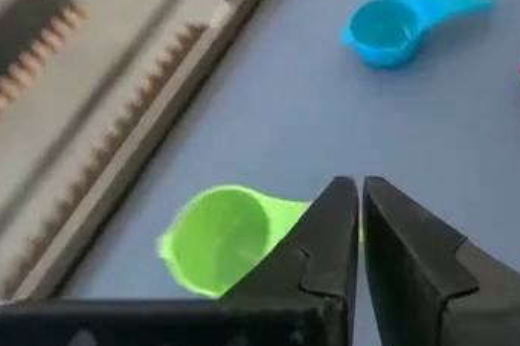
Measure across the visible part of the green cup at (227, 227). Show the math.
Actual span ≈ 8.2 cm
Opposite edges: (176, 280), (262, 193)
Span in pixels = √((262 − 176)² + (280 − 193)²) = 122 px
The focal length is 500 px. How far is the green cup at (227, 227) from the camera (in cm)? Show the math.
Distance = focal length × actual span ÷ span in pixels = 500 × 8.2 ÷ 122 = 33.6 cm
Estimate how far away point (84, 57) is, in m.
1.825
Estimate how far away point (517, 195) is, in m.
0.349
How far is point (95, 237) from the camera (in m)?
0.429
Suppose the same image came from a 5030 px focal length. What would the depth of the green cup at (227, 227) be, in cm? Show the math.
Distance = focal length × actual span ÷ span in pixels = 5030 × 8.2 ÷ 122 = 338.1 cm
